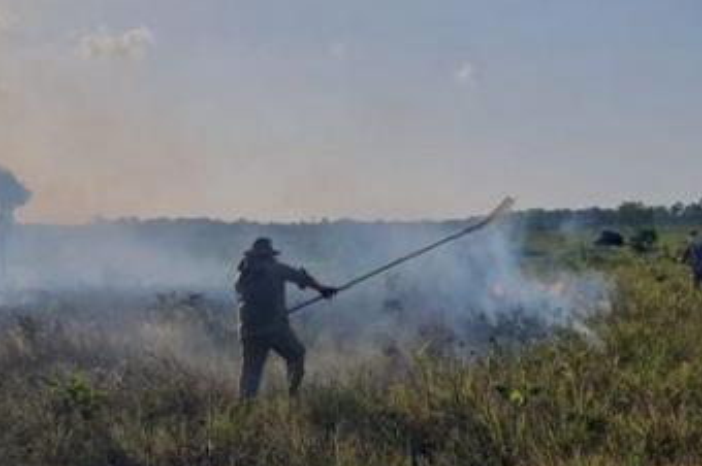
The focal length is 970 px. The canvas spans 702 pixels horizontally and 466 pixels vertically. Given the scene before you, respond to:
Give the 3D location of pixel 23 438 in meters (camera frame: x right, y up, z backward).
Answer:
(-2.76, -1.73, -8.11)

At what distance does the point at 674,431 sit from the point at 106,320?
15690 millimetres

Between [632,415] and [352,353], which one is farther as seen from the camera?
[352,353]

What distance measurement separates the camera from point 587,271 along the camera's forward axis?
96.2ft

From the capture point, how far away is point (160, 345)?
15805 mm

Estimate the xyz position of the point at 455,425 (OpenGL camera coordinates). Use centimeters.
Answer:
(83, -154, -790)

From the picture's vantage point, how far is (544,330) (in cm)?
1451

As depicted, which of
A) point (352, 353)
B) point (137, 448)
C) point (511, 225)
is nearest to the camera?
point (137, 448)

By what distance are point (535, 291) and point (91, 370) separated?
12.8 m

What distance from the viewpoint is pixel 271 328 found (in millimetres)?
11008

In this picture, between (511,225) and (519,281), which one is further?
(511,225)

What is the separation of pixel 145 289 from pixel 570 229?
36989 mm

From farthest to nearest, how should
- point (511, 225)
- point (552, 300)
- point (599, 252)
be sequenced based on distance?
point (511, 225) > point (599, 252) > point (552, 300)

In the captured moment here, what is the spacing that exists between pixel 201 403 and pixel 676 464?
472 cm

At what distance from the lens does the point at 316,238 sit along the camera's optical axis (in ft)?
178

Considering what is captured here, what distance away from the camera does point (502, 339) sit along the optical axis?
14.6 meters

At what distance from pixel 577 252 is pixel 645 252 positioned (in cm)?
334

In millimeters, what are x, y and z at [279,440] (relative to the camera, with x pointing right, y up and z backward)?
(-546, -1567, -7395)

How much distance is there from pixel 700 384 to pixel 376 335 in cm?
877

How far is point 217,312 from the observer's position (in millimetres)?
21357

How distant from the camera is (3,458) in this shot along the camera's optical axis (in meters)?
7.41

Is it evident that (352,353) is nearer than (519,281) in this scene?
Yes

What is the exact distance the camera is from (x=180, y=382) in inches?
404
